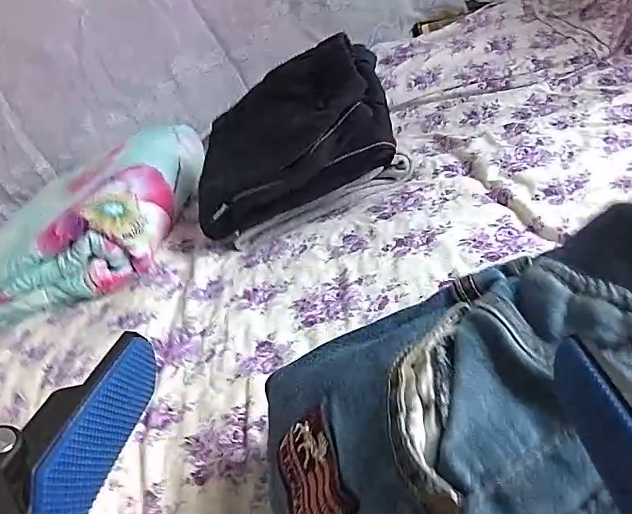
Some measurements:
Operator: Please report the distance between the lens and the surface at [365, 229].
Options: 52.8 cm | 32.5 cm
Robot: 52.8 cm
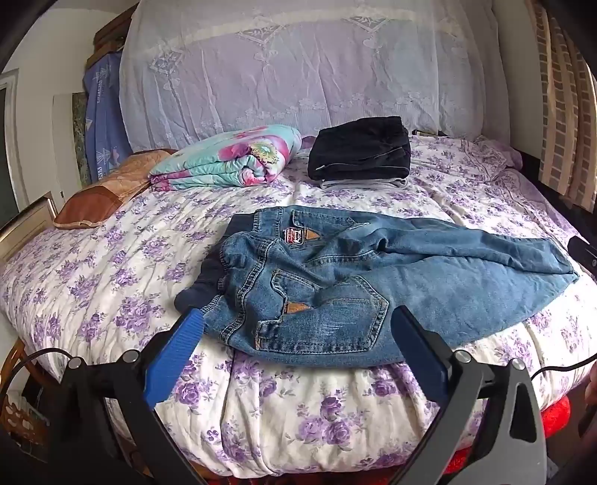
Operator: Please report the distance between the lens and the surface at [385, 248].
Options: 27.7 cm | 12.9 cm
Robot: 27.7 cm
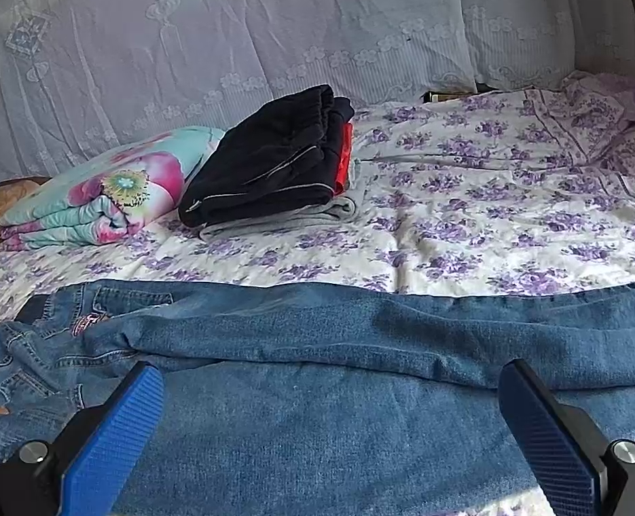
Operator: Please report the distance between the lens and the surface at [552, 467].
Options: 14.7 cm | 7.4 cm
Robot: 7.4 cm
